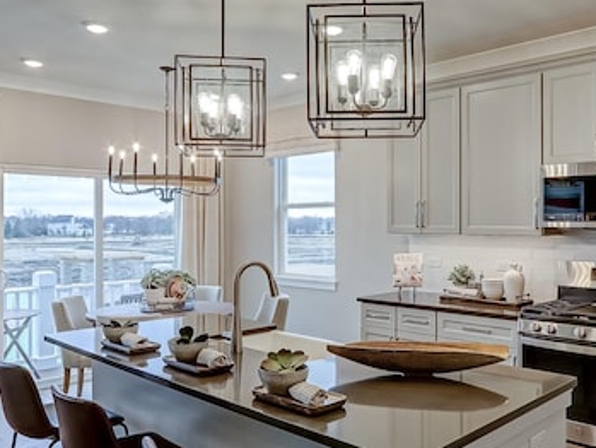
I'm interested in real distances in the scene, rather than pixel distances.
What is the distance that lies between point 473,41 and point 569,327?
80.0 inches

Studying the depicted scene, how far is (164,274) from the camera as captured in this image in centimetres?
504

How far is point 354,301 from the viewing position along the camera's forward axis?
548 centimetres

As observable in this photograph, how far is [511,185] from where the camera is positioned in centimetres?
407

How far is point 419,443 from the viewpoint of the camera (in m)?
1.52

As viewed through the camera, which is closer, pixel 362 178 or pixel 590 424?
pixel 590 424

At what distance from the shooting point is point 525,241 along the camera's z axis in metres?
4.29

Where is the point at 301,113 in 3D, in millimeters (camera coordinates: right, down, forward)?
(50, -1098, 6021)

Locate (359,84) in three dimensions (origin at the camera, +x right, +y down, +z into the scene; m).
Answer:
(0.22, -0.49, 2.12)

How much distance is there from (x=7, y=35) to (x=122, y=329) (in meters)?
2.60

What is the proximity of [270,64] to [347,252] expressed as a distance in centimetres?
181

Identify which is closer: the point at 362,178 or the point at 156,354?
the point at 156,354

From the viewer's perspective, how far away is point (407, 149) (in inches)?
186

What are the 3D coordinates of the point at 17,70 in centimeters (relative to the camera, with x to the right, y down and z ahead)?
(-236, -130, 540)

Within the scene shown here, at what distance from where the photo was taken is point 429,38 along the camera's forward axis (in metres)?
4.02

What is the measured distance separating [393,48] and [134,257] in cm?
494

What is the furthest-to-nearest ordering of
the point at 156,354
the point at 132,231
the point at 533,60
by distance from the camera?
the point at 132,231 → the point at 533,60 → the point at 156,354

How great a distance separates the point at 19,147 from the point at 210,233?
2063 mm

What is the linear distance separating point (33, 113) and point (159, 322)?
316 centimetres

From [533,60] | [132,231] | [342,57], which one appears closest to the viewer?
[342,57]

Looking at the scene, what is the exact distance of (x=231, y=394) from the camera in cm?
203

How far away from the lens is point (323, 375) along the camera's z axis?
7.44ft

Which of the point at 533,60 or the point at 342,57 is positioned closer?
the point at 342,57
